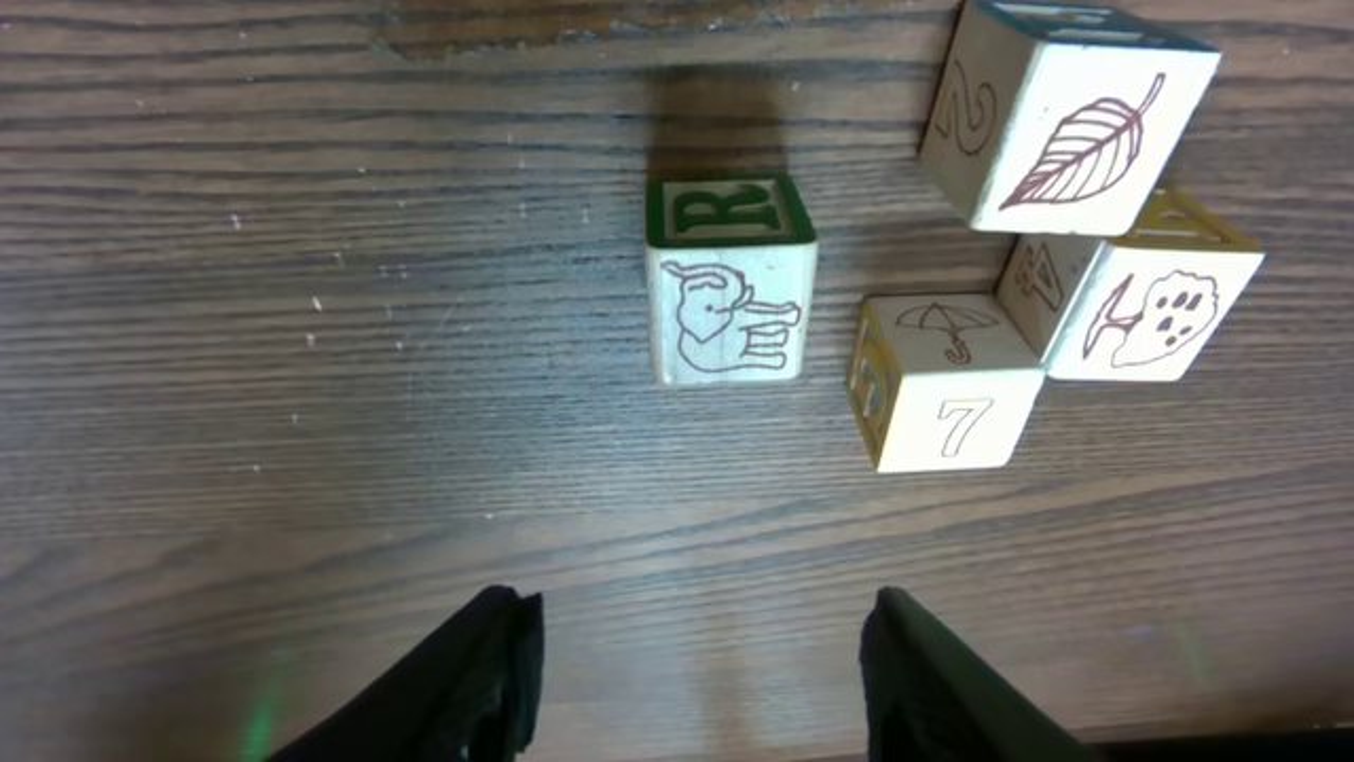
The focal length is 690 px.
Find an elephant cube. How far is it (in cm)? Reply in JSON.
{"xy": [728, 297], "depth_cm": 12.2}
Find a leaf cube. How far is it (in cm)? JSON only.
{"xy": [1069, 117], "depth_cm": 10.4}
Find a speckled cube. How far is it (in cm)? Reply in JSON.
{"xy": [1154, 307], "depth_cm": 12.9}
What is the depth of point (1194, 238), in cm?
12.6
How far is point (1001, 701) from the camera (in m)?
0.063
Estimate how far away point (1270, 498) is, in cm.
21.8
